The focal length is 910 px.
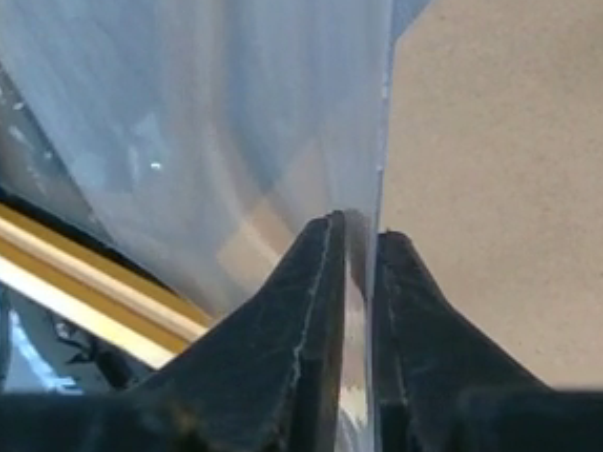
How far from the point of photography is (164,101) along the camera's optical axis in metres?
0.31

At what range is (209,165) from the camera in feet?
1.03

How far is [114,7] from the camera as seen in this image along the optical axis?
30.0 centimetres

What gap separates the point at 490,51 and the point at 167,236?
0.17 metres

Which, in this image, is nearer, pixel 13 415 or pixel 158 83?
pixel 13 415

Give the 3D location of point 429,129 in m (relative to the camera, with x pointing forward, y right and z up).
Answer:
(0.244, 0.035, 0.026)

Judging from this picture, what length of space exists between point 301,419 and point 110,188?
297 mm

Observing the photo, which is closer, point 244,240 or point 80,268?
point 244,240

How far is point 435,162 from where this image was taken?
249mm

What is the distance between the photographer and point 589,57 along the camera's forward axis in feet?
0.67

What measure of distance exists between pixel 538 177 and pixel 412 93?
0.04 m

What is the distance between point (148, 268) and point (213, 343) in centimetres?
28.4

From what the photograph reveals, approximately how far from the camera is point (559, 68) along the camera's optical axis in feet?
0.69

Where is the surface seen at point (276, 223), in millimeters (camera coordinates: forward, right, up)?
(306, -8, 1)

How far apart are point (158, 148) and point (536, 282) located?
0.479ft

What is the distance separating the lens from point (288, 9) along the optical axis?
0.26m

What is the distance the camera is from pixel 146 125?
0.33m

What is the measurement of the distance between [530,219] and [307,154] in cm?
7.5

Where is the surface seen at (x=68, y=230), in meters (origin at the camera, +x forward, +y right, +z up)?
(0.394, -0.098, -0.001)

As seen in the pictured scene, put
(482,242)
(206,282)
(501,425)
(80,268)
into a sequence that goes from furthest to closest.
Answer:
(80,268) > (206,282) > (482,242) > (501,425)

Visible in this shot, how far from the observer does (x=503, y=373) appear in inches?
3.42

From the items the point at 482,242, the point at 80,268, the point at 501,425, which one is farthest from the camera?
the point at 80,268

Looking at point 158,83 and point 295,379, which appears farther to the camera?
point 158,83
